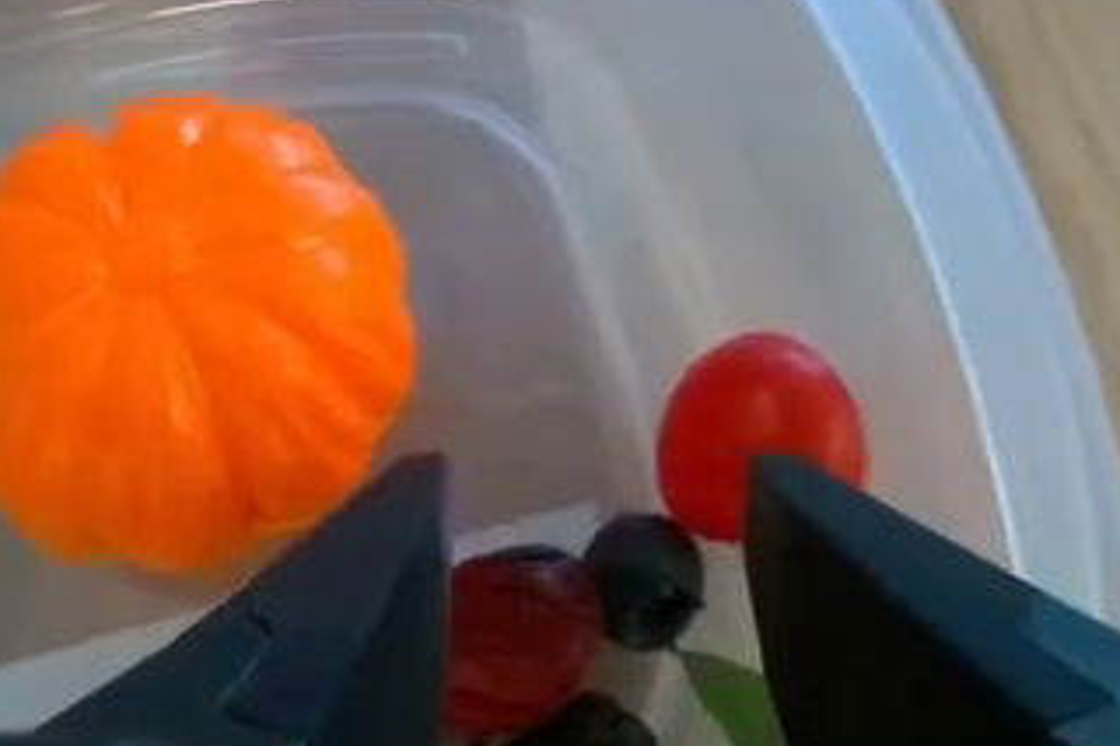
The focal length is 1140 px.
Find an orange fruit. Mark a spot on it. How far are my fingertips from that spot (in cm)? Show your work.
Where the fingertips would meet: at (614, 502), depth ≈ 10.9 cm
Orange fruit: at (169, 327), depth ≈ 11.4 cm
Forward = object depth − fingertip depth = 11.4 − 10.9 = 0.5 cm
Right of the fingertips ≈ -4.4 cm
Down from the fingertips ≈ -1.7 cm
Total distance = √(forward² + right² + down²) = √(0.5² + (-4.4)² + (-1.7)²) = 4.7 cm
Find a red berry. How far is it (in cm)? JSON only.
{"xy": [502, 635], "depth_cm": 12.5}
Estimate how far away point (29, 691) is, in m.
0.14
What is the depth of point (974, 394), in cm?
15.6
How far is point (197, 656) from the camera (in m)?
0.07
